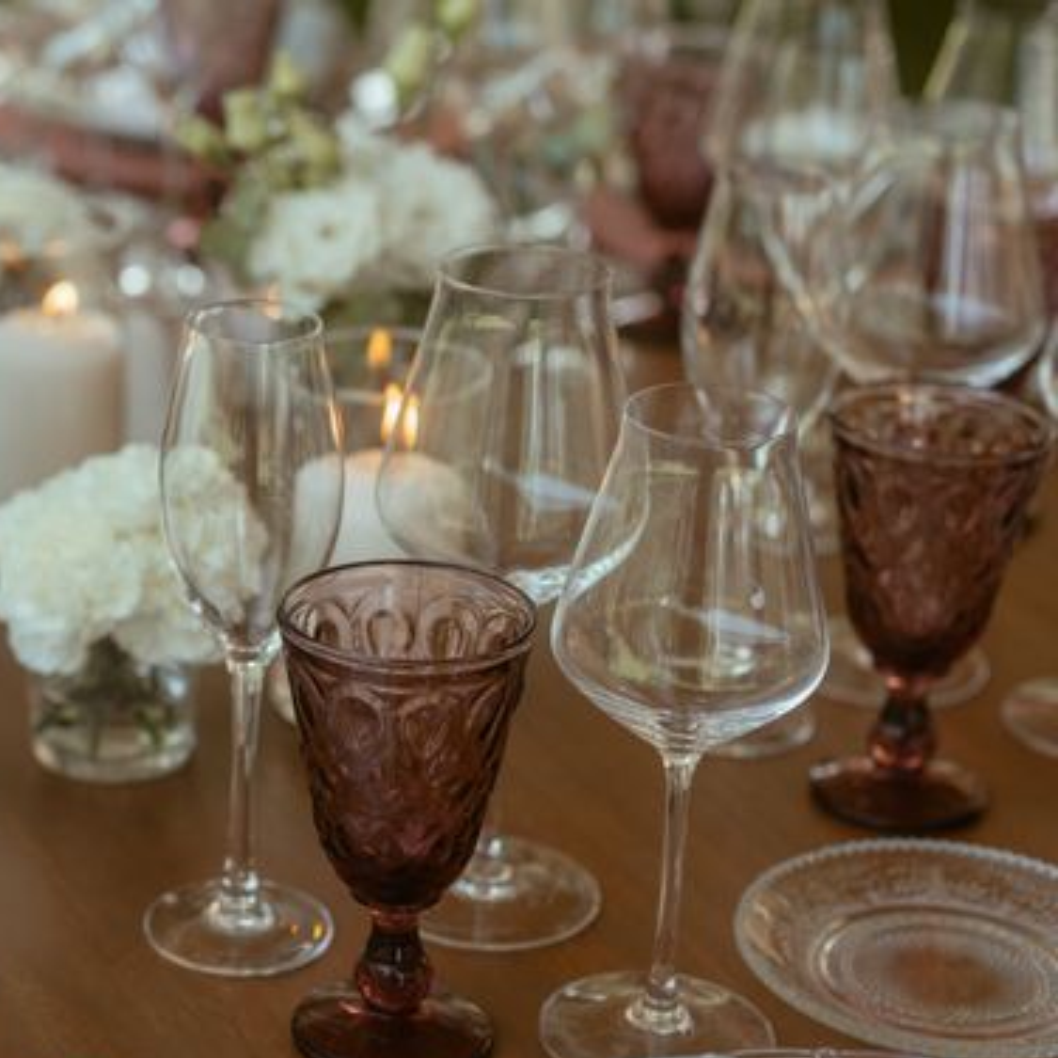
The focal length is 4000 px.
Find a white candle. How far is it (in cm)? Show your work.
Position in the image: (46, 393)
Endpoints: (1, 500), (77, 294)
Apparent size = √((77 − 1)² + (500 − 294)²) = 220 px
Actual size ≈ 8.8 cm
Depth = focal length × actual size / apparent size = 4000 × 8.8 / 220 = 160.0 cm
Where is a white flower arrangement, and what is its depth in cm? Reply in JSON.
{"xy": [114, 560], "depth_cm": 136.4}
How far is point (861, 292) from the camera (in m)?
1.561
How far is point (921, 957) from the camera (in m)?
1.297
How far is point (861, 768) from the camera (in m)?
1.414
